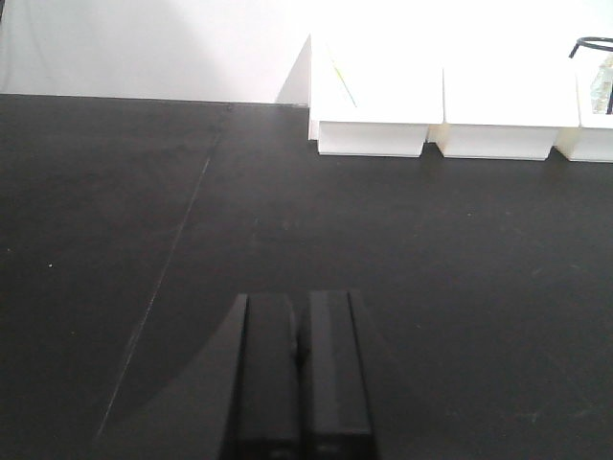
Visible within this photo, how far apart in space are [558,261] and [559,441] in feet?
0.620

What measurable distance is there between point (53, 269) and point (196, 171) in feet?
0.674

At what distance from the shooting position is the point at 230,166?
56.3cm

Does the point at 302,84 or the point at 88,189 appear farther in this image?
the point at 302,84

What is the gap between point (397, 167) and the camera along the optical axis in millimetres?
570

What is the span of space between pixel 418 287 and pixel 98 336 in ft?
0.787

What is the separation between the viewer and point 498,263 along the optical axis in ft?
1.346

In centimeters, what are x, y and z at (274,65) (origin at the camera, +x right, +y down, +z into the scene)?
(-3.4, -22.9, 74.8)

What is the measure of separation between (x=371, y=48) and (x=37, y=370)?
1.896 feet

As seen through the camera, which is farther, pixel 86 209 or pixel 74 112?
pixel 74 112

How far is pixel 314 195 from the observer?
50.8 cm

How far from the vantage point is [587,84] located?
0.563 meters

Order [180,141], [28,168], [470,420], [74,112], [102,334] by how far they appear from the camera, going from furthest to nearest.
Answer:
[74,112], [180,141], [28,168], [102,334], [470,420]

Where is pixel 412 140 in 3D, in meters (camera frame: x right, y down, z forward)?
(0.143, -0.087, 0.583)

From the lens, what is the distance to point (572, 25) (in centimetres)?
71.0

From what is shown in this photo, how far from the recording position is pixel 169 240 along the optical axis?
42.9cm

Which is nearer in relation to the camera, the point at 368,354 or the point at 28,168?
the point at 368,354

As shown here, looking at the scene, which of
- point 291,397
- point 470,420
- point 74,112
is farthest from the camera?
point 74,112

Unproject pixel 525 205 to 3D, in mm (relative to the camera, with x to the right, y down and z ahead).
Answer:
(239, -6, 498)

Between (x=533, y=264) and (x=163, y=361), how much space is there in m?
0.312

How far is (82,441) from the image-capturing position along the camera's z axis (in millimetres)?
260

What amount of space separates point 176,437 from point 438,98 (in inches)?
21.78

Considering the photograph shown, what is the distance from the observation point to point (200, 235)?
17.17 inches
